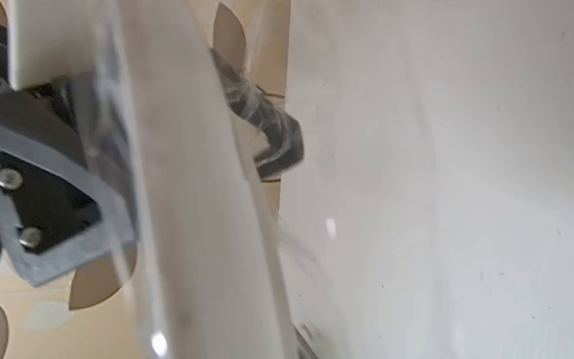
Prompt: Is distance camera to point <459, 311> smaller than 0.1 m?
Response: Nope

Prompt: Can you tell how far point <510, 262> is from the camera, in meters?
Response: Point <510, 262> sits 0.265 m from the camera.

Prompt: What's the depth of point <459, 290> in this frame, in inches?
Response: The estimated depth of point <459, 290> from the camera is 11.9 in.

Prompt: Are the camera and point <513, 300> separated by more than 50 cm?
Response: Nope

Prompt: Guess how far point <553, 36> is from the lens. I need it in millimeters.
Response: The camera sees point <553, 36> at a depth of 245 mm.

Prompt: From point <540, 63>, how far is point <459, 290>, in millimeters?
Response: The direct distance between point <540, 63> and point <459, 290> works out to 136 mm.

